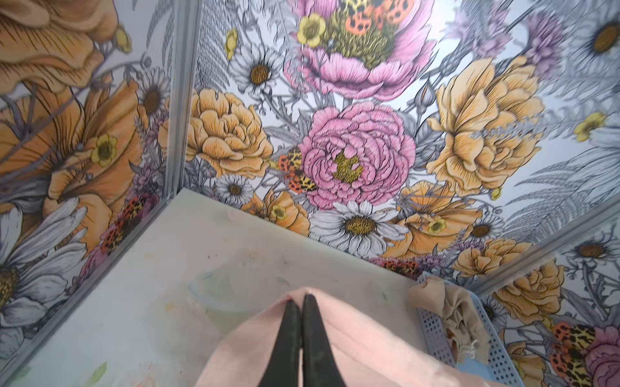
Input: For my depth test, please say which of the surface at [537, 262] and the surface at [153, 166] is the farther object.
Output: The surface at [537, 262]
Input: In the actual world, the surface at [385, 169] is how far from the surface at [65, 61]? Spell it out.
Output: Sixty-seven centimetres
Input: The surface at [279, 109] is how far from the camera? Spell it out.
Output: Fifty-eight centimetres
Input: closer to camera: the surface at [385, 169] or the surface at [93, 286]?
Output: The surface at [93, 286]
